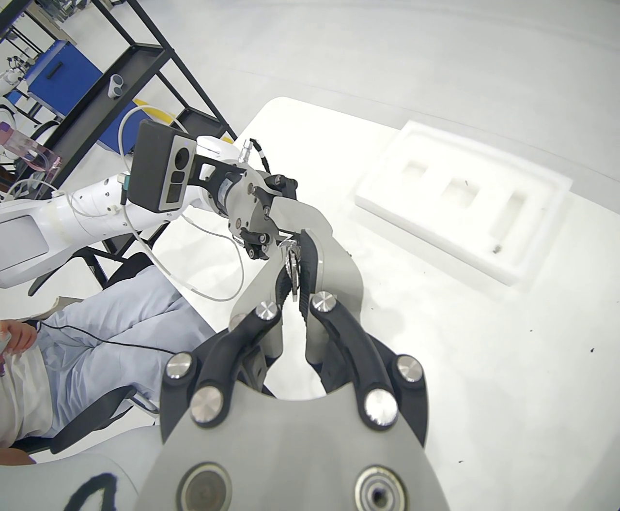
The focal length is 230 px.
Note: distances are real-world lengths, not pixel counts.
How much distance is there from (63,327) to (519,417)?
3.499 feet

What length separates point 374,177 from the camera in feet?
1.526

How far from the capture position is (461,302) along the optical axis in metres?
0.378

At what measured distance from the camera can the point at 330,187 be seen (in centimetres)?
52.8

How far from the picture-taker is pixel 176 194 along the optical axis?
201mm

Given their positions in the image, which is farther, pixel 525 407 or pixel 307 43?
pixel 307 43

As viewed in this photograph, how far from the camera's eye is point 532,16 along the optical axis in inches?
46.53

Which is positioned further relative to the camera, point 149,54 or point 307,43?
point 307,43

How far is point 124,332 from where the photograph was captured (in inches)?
24.49

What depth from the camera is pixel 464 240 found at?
37.8cm

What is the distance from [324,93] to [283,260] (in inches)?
62.46

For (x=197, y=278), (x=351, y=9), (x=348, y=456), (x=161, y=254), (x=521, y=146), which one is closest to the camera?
(x=348, y=456)

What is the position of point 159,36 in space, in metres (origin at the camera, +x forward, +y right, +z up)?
(0.670, -0.455, 0.649)

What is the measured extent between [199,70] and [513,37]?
2.300 m

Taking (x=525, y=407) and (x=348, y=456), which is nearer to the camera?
(x=348, y=456)

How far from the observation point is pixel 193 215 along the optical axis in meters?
0.615

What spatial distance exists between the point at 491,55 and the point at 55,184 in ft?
6.836

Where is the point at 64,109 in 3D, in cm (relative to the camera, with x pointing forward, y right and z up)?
(127.4, -146.9, 81.7)

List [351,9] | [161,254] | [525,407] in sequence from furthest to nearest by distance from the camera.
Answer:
[351,9] → [161,254] → [525,407]

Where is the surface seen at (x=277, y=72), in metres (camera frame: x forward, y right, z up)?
(1.603, -0.197, 1.221)

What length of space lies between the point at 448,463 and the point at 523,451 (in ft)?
0.356

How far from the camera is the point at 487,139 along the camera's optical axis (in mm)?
1011

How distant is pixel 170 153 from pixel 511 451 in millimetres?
560
